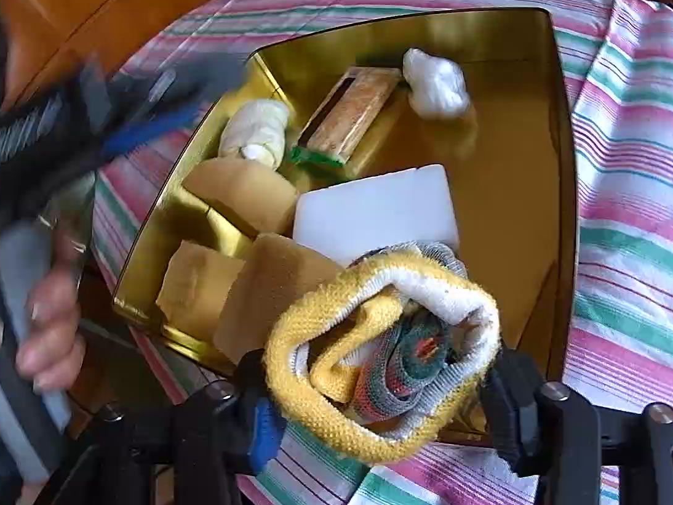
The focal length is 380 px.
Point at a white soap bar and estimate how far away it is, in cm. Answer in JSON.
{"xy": [345, 221], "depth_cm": 22.1}
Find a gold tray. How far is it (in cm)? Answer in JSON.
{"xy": [509, 162], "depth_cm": 23.6}
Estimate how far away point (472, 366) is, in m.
0.093
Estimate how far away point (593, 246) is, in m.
0.194
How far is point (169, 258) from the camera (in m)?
0.262
